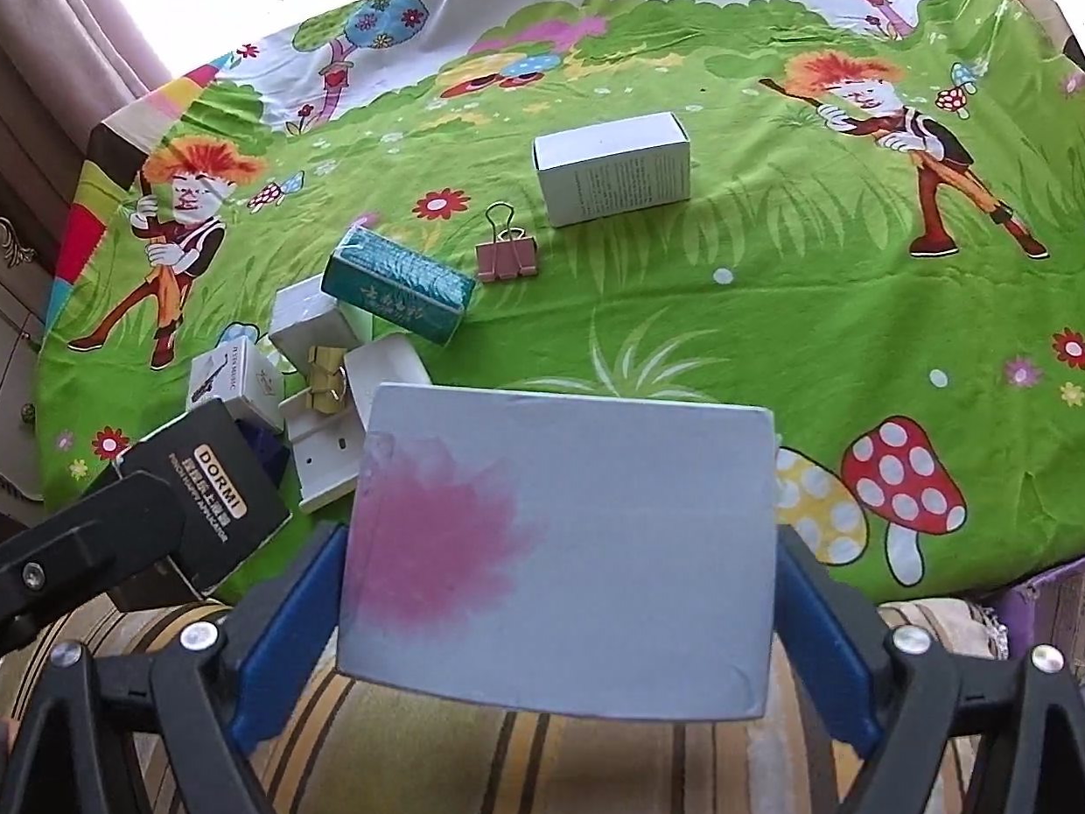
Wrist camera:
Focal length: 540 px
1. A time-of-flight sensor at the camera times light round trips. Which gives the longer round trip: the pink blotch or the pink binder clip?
the pink binder clip
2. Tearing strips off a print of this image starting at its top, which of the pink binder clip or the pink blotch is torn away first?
the pink binder clip
